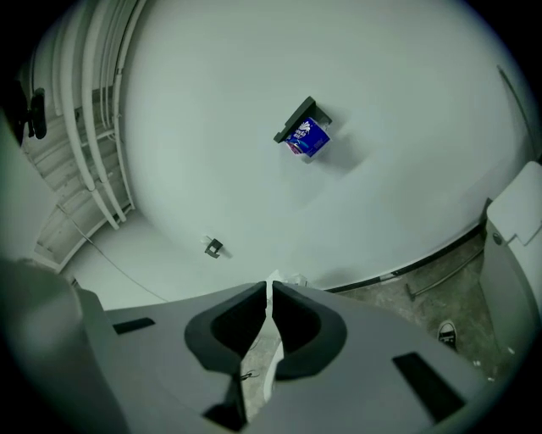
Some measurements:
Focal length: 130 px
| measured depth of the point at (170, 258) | 64.9 inches. |
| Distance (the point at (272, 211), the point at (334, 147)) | 16.5 inches. |
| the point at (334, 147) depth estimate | 15.7 inches. |
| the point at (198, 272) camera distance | 70.0 inches. |
